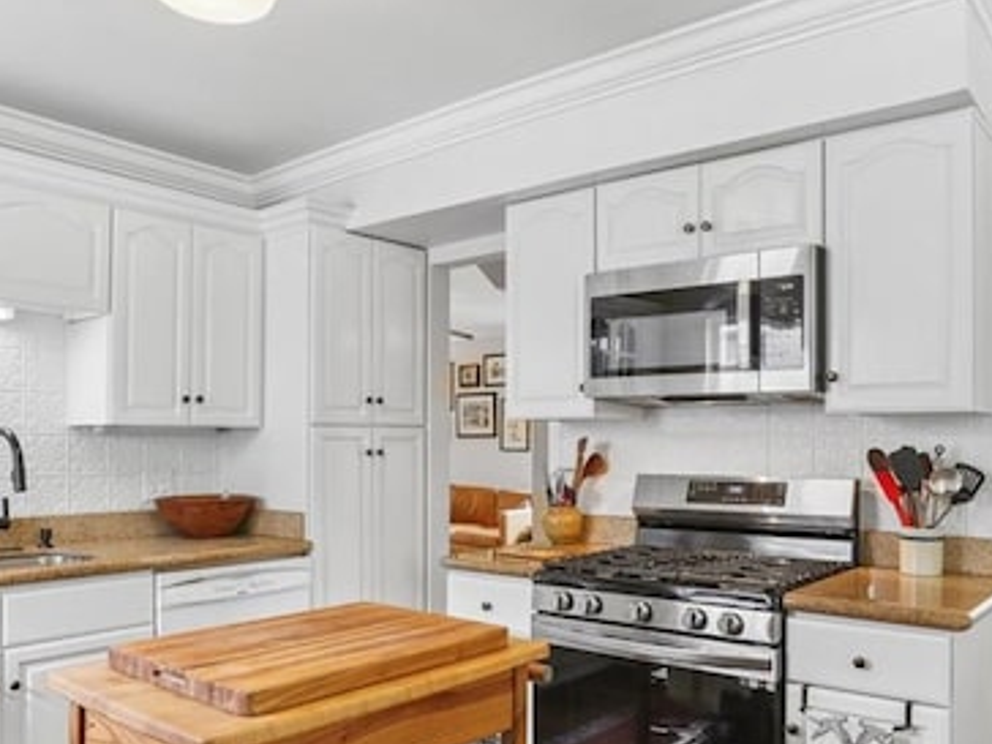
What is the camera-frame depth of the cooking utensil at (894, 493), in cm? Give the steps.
Edges: (872, 448), (911, 528)
Actual size parallel to the image plane ~ 26.8 cm
Apparent size = sqrt((911 - 872)**2 + (528 - 448)**2) = 89 px
Focal length ~ 860 px
Distance from the camera = focal length * actual size / apparent size = 860 * 26.8 / 89 = 259.0 cm
